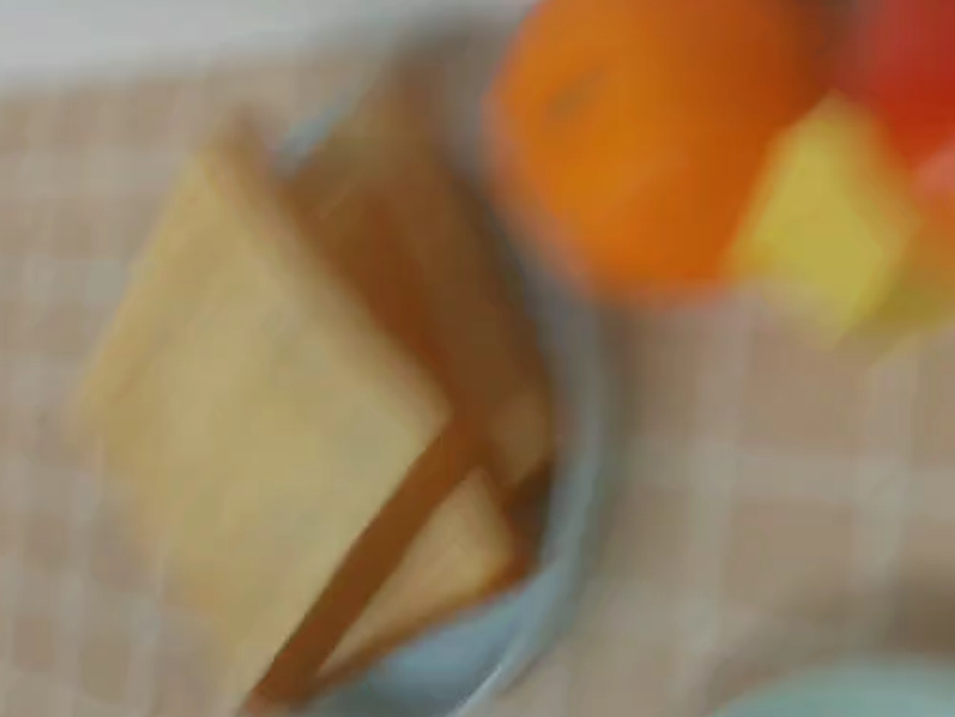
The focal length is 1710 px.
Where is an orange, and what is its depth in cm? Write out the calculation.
Pixel: (672, 53)
Opposite edges: (517, 34), (763, 160)
Size in the image = sqrt((763 - 517)**2 + (160 - 34)**2) = 276 px
Real size ~ 5.7 cm
Distance from the camera = focal length * real size / size in the image = 1710 * 5.7 / 276 = 35.3 cm
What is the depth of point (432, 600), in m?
0.408
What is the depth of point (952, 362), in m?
0.346
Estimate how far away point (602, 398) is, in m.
0.414
